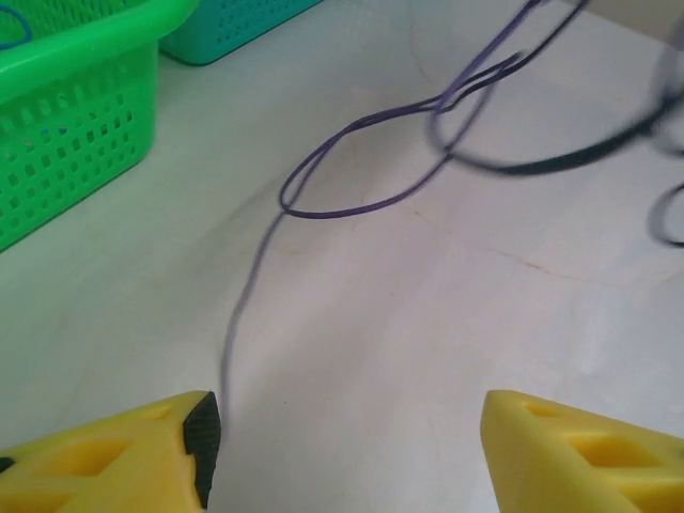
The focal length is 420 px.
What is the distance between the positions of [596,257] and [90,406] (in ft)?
0.922

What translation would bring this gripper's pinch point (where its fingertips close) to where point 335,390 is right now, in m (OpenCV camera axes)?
(-0.005, 0.024, 0.090)

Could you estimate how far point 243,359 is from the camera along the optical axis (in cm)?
18.5

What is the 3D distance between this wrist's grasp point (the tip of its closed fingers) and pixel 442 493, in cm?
10.2

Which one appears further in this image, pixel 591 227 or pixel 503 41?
pixel 503 41

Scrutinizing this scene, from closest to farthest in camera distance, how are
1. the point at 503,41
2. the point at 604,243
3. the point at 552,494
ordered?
the point at 552,494, the point at 604,243, the point at 503,41

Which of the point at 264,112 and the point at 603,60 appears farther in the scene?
the point at 603,60

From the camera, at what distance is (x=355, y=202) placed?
25.3cm

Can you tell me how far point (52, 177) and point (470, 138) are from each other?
262 mm

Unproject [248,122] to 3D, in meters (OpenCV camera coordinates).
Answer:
(-0.063, -0.089, 0.280)

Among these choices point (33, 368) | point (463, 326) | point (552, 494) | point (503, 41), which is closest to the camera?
point (552, 494)

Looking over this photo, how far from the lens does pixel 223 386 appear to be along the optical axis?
0.582ft

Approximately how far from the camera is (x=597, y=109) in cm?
36.6

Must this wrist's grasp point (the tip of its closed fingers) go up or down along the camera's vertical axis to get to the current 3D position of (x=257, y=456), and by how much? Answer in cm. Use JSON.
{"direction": "down", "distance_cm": 4.4}

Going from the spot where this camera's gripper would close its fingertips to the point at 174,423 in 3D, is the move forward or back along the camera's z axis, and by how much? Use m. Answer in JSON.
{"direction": "back", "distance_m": 0.018}

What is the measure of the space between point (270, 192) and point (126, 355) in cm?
11.6

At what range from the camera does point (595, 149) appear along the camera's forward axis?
330 millimetres

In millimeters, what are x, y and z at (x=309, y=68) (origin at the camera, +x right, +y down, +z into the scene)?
(-26, -147, 330)

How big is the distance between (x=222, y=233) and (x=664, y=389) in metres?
0.241

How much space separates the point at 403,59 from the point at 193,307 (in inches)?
11.17

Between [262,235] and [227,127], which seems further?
[227,127]

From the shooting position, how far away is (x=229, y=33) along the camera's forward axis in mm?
302

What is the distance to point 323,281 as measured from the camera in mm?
216

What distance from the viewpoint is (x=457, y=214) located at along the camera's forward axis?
0.261 meters

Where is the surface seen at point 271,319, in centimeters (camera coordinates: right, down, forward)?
(-3.3, 3.0, 19.9)

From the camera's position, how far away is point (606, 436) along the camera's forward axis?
0.070m

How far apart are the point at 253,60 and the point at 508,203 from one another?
0.716 ft
